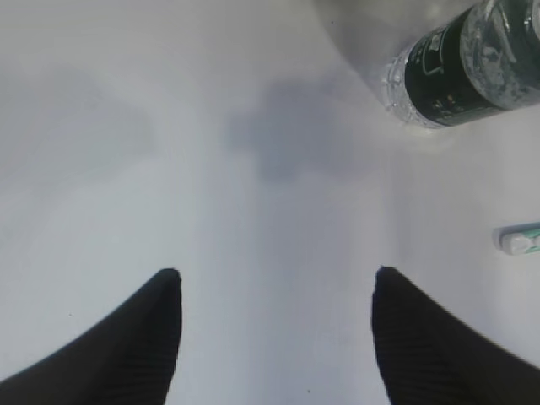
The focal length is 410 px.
required lateral move for the bottle at (473, 69) ... Right.
fingertips to the bottle at (473, 69) along approach axis ... 11 cm.
